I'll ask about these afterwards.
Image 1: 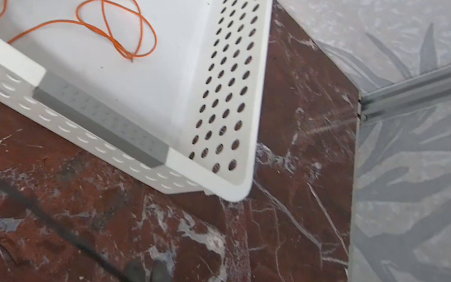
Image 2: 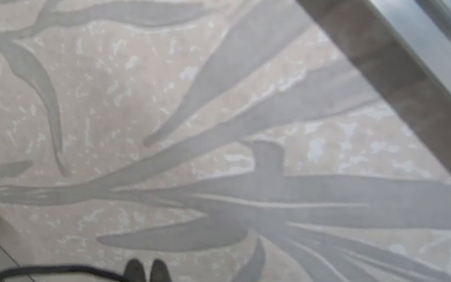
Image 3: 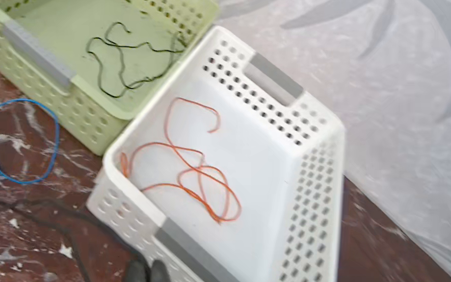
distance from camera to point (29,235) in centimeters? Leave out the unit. 27.7
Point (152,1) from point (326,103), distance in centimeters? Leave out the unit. 32.2
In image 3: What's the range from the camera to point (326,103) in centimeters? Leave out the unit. 60.7
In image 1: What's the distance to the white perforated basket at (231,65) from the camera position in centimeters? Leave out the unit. 30.7
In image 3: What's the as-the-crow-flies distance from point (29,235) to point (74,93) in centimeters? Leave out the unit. 12.1
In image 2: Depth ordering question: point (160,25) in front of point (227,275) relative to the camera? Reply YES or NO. YES.
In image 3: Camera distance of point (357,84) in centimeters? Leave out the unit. 57.5
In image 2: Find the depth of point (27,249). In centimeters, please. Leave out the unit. 34.1
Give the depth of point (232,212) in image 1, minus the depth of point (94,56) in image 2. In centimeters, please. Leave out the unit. 10.1
